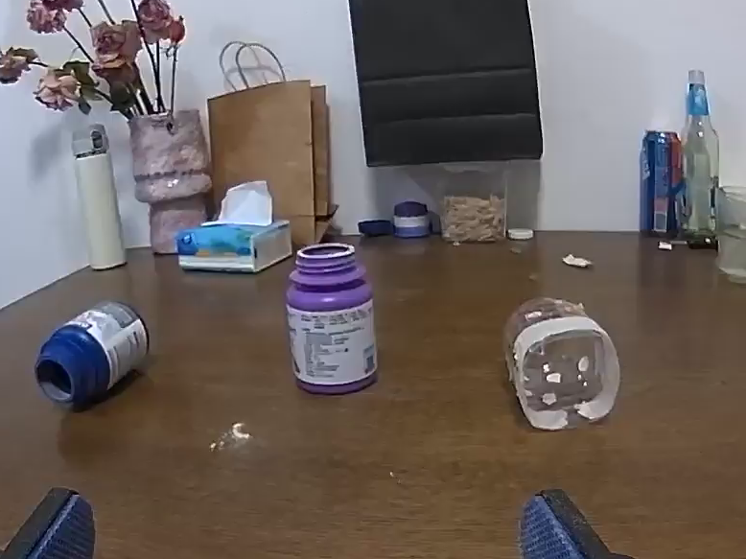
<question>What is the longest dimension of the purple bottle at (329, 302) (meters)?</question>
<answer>close to 0.104m</answer>
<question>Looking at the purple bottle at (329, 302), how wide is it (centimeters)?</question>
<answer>roughly 5.9cm</answer>
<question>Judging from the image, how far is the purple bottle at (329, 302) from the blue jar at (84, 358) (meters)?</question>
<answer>About 0.186m.</answer>
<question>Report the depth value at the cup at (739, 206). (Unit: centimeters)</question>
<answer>The cup at (739, 206) sits about 54.2cm away.</answer>
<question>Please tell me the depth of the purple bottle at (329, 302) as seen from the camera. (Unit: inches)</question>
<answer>Roughly 15.5in.</answer>
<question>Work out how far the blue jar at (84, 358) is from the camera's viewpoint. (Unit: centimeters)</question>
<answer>41.7cm or so.</answer>
